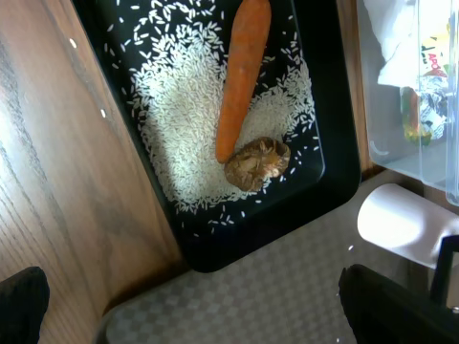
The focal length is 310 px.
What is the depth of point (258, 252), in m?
0.334
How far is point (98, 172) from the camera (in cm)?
26.1
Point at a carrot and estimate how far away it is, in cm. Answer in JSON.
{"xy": [253, 15], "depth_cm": 23.4}
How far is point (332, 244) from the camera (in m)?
0.366
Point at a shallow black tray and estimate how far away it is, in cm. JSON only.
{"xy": [321, 186], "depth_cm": 32.9}
